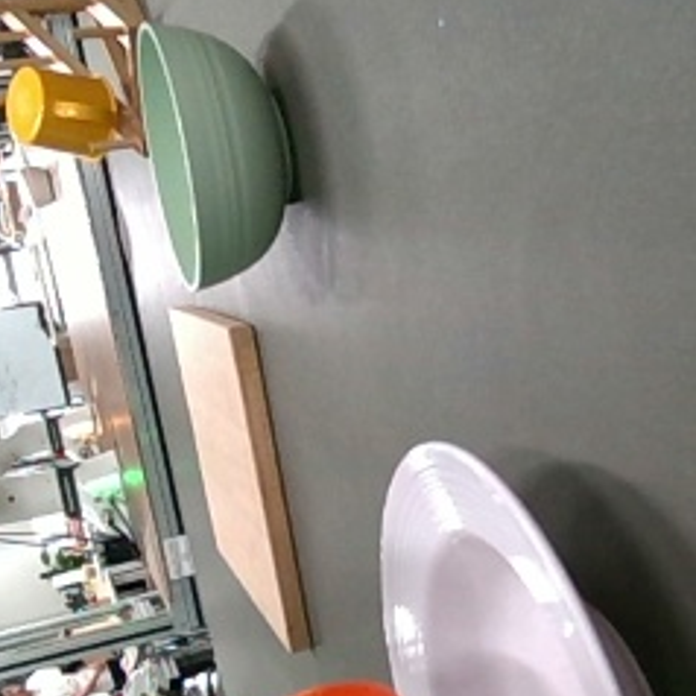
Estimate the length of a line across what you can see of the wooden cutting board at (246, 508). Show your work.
Actual size ≈ 24.6 cm
Edge pixels: (210, 311), (267, 621)
Apparent size = sqrt((267 - 210)^2 + (621 - 311)^2) = 315 px
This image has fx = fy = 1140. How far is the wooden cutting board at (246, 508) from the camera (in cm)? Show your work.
Distance = focal length * actual size / apparent size = 1140 * 24.6 / 315 = 89.0 cm
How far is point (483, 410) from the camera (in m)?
0.396
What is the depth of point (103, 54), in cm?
113.7
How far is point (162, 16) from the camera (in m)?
0.824
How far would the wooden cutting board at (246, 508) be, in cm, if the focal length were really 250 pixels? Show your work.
Distance = focal length * actual size / apparent size = 250 * 24.6 / 315 = 19.5 cm
